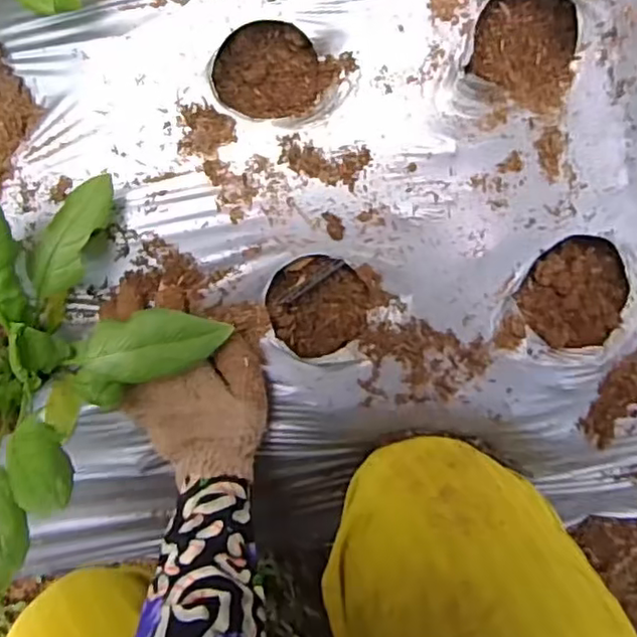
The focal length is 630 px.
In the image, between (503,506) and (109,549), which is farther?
(109,549)

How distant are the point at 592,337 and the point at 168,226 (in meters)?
0.331

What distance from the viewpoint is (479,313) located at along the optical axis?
0.494 m

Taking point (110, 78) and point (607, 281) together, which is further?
point (607, 281)

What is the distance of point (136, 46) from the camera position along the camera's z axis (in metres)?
0.456

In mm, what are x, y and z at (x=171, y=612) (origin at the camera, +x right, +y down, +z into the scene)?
(-94, 181, 408)

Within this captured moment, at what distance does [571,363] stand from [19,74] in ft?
1.564

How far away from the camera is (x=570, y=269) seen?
1.658 feet

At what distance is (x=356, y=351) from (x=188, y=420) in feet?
0.458

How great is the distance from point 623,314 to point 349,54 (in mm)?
284

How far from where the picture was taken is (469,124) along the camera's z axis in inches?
18.41

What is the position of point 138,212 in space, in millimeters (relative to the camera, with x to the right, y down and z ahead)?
(-139, -82, 465)

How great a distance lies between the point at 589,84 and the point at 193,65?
29.3cm

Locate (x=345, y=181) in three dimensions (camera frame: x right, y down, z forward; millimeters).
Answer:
(18, -104, 468)

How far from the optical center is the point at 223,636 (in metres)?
0.399

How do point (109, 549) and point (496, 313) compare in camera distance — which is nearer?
point (496, 313)

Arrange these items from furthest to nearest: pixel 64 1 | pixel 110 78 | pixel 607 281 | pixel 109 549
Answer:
pixel 109 549, pixel 607 281, pixel 110 78, pixel 64 1

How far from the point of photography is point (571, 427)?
1.740 feet

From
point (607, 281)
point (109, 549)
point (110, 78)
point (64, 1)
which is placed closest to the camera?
point (64, 1)

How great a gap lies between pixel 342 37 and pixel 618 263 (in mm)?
272

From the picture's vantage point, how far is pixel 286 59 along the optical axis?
0.479 metres

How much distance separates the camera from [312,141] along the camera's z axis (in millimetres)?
465

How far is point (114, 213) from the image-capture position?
1.516 ft
